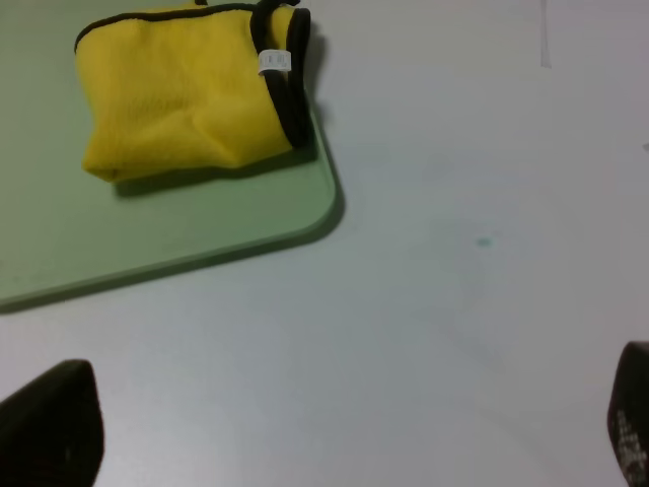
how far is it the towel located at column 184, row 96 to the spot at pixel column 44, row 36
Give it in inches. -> ~8.4 in.
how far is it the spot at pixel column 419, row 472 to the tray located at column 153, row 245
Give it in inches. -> ~8.9 in.
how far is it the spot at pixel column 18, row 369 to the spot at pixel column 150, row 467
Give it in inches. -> ~4.4 in.
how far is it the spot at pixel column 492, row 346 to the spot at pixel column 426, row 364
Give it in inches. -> ~1.6 in.
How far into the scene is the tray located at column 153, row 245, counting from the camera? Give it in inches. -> ~16.8 in.
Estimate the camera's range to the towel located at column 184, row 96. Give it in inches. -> ~16.8 in.
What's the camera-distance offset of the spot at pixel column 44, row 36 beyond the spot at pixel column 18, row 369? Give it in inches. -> ~6.4 in.
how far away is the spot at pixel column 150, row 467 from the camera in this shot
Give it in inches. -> ~13.8 in.
